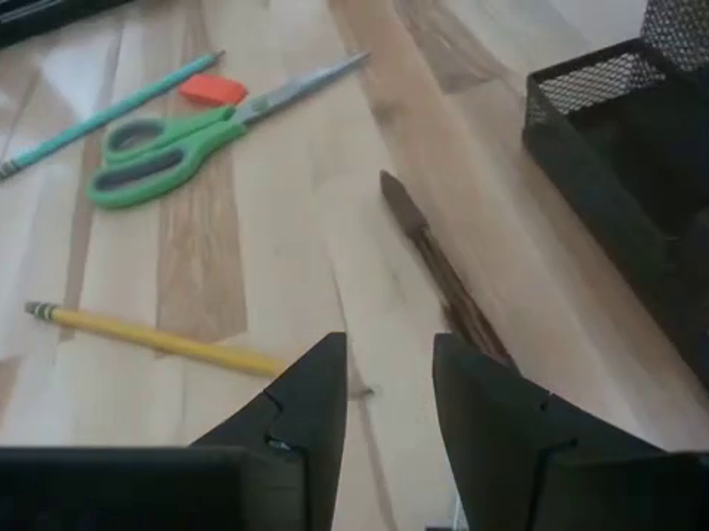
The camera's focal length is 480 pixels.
closer one? the point at (25,370) / the point at (33,254) -> The point at (25,370)
how far away is the point at (408,440) from the point at (316,255) -> 97 mm
For this image, determine the depth of the point at (408,440). -> 174 mm
What distance is there between the point at (25,370) and the point at (33,254)? -> 81 mm
Please compute the straight-line distance between the point at (22,205) and the point at (700,27). -> 382 mm
